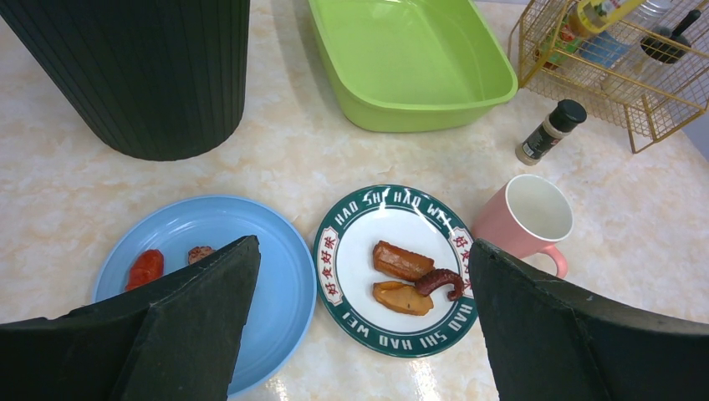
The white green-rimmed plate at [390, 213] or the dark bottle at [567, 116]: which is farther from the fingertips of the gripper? dark bottle
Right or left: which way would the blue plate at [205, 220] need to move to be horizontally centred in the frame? right
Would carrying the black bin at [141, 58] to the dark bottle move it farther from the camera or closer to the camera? farther
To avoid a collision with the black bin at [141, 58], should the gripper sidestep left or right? right
